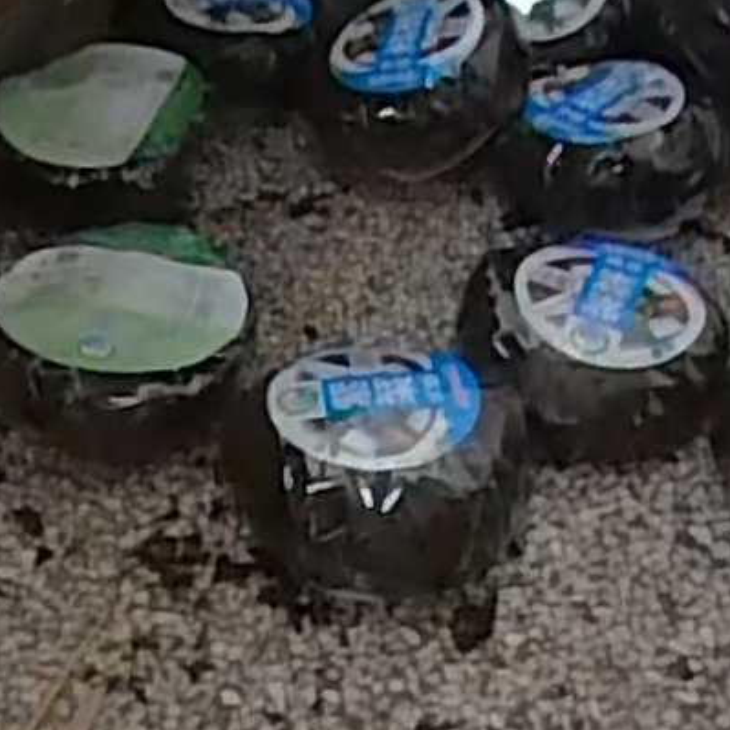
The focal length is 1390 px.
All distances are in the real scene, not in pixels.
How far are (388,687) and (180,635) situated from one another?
0.117 metres

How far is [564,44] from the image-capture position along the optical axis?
1083mm

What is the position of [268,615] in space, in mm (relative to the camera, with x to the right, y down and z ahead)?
(-53, 138, 767)

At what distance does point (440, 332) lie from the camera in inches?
36.82

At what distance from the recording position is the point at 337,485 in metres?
0.758

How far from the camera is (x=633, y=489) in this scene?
2.770 ft

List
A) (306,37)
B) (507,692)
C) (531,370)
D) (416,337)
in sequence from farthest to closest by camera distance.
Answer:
1. (306,37)
2. (416,337)
3. (531,370)
4. (507,692)

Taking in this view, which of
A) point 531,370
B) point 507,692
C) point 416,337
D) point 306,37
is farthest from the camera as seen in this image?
point 306,37

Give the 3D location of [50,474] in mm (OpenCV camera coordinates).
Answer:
(-188, 65, 830)

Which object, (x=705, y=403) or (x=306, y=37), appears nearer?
(x=705, y=403)

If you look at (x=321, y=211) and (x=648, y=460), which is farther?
(x=321, y=211)

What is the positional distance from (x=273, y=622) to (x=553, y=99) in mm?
464

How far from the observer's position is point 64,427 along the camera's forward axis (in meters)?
0.808

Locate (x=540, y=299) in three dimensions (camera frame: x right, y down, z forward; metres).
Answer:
(0.109, -0.041, 0.864)

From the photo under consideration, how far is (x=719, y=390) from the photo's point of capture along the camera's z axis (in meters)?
0.857

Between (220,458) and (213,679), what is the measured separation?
0.521ft

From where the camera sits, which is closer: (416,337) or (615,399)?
(615,399)

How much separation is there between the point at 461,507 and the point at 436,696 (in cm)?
10.1

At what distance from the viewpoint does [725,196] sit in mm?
1056

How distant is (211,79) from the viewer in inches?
39.52

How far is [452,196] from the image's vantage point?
1038 millimetres

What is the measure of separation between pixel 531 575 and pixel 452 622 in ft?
0.195

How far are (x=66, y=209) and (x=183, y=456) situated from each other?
0.226 meters
